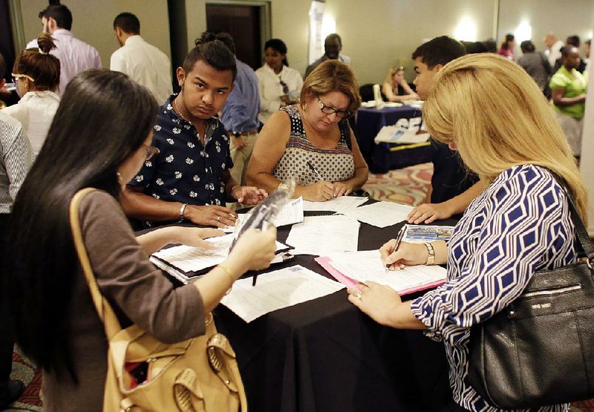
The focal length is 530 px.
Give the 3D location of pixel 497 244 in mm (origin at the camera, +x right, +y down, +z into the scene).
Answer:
(386, 74, 1027)

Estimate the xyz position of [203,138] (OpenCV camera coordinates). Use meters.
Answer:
(-0.38, -0.27, 2.14)

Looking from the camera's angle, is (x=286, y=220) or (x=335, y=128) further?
(x=335, y=128)

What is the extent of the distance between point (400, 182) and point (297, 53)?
3599 millimetres

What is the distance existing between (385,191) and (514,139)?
4.61 m

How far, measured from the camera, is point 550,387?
107cm

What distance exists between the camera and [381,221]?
2055 millimetres

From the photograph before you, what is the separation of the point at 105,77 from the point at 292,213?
1.16 meters

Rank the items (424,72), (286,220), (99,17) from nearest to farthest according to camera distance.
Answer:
1. (286,220)
2. (424,72)
3. (99,17)

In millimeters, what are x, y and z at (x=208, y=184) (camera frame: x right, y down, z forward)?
(-353, -86, 2129)

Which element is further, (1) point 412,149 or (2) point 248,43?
(2) point 248,43

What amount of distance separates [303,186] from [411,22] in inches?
356

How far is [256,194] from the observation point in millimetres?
2188

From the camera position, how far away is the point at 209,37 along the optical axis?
264 cm

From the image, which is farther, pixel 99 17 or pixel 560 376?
pixel 99 17

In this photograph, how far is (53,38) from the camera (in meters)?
4.26

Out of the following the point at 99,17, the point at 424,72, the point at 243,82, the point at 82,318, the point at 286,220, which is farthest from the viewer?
the point at 99,17

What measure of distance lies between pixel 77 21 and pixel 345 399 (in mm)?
6558

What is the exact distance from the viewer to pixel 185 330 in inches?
38.7

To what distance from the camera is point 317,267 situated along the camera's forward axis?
159cm

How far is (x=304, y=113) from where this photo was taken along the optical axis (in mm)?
2564

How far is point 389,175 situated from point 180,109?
15.6 feet

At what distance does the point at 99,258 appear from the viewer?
91 cm
